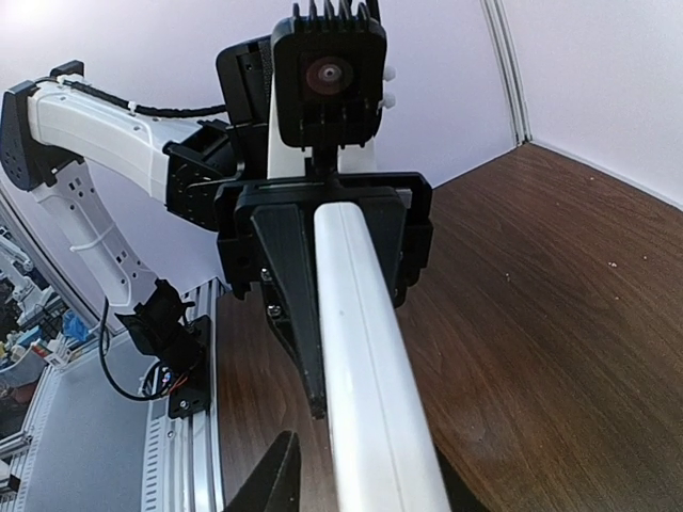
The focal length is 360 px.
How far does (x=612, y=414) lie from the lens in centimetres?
24.2

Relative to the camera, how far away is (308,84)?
10.8 centimetres

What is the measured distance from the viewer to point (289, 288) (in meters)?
0.12

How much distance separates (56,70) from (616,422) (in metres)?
0.62

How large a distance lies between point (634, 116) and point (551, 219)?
22.6 centimetres

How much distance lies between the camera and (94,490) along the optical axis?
0.35m

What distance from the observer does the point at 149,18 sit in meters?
0.43

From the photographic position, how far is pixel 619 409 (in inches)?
9.50

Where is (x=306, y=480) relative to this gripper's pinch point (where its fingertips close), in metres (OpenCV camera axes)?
(-0.041, 0.171, 0.218)

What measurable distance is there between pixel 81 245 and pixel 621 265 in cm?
64.5

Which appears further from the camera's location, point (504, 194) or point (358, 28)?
point (504, 194)

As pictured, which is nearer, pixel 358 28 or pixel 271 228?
pixel 358 28

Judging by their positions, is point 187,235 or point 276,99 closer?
point 276,99

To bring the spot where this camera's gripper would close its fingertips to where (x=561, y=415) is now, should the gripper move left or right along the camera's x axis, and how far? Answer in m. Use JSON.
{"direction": "right", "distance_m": 0.193}

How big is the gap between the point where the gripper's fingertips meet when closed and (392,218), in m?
0.09

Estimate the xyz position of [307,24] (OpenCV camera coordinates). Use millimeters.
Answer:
(-11, -68, 91)

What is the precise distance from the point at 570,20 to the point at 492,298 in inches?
18.56

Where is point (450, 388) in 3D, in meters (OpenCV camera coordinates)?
(0.105, 0.136, 0.339)

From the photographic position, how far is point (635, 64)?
357 millimetres

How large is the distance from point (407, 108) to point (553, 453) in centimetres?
59.1

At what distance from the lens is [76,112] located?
0.745ft

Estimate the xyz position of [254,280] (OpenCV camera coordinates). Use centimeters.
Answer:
(-4.6, 1.3, 17.7)

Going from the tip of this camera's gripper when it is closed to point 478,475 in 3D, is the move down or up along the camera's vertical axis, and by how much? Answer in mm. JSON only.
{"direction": "down", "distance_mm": 136}

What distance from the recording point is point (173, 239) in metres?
0.64

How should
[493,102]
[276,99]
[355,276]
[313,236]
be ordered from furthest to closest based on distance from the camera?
[493,102] → [313,236] → [276,99] → [355,276]

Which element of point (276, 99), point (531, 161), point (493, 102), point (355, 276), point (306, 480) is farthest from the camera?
point (493, 102)

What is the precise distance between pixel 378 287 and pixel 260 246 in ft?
0.20
